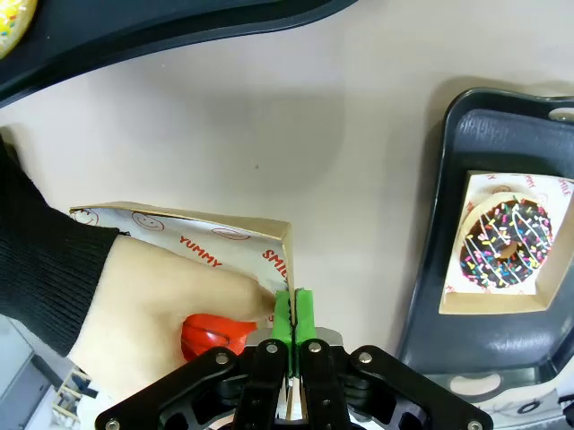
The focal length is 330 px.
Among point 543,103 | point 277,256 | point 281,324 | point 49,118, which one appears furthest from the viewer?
point 49,118

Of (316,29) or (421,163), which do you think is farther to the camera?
(421,163)

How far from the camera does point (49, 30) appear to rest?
0.220 m

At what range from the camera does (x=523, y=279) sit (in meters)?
0.238

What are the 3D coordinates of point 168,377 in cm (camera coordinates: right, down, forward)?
(-3.8, 4.8, 8.7)

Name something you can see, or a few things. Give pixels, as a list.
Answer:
- black serving tray (178, 28)
- yellow donut (12, 13)
- glossy red donut (213, 336)

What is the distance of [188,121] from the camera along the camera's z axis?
10.27 inches

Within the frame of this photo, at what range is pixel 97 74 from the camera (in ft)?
0.810

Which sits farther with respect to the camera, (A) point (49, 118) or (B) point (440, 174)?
(A) point (49, 118)

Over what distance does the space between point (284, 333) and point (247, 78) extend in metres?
0.196

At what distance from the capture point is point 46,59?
9.40 inches

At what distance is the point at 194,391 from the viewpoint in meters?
0.084

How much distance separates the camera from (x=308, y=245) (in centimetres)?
30.8

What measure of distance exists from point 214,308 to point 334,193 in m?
0.160

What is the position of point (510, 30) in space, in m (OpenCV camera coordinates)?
(0.163, -0.143, 0.171)

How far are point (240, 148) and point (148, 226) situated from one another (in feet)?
0.440

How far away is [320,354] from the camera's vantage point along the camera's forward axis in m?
0.098

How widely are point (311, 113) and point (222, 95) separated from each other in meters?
0.073
